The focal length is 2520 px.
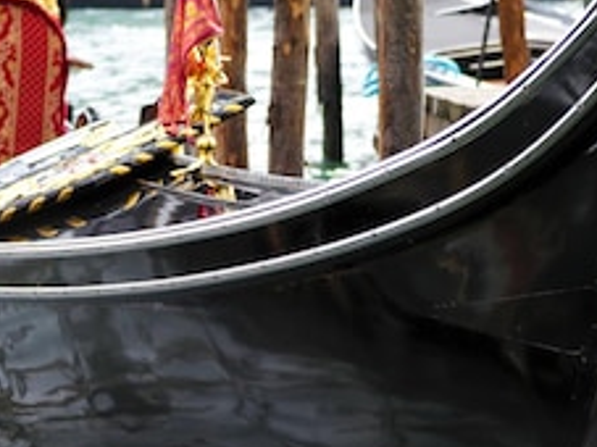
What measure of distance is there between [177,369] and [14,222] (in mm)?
480

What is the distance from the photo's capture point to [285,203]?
2.43 meters

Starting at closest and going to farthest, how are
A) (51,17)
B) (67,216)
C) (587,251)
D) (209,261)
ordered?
(587,251), (209,261), (67,216), (51,17)

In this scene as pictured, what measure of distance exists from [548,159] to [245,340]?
54 cm

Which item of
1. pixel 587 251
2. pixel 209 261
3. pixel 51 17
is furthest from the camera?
pixel 51 17

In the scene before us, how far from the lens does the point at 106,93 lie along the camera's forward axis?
36.4 ft

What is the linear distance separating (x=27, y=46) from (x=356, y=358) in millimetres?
2127

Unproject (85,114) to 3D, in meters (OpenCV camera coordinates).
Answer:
(-0.36, -0.19, 4.28)

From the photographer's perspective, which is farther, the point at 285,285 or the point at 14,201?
the point at 14,201

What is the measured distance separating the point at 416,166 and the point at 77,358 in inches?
28.5

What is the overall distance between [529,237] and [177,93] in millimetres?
1009

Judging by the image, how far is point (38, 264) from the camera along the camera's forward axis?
2.82 m

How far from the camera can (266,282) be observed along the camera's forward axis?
8.14 feet

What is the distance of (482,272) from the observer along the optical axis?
89.3 inches

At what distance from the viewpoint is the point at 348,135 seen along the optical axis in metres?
9.12

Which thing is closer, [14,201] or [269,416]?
[269,416]

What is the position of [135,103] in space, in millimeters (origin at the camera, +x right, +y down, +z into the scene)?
(-685, -503, 10558)

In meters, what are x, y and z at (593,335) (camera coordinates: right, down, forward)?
(0.26, 0.10, 2.20)

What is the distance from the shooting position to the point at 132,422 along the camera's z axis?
2.81 m

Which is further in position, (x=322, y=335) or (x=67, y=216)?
(x=67, y=216)

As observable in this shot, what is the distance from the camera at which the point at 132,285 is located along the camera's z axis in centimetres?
267

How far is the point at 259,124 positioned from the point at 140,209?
5942 millimetres

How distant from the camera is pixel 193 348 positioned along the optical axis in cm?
265
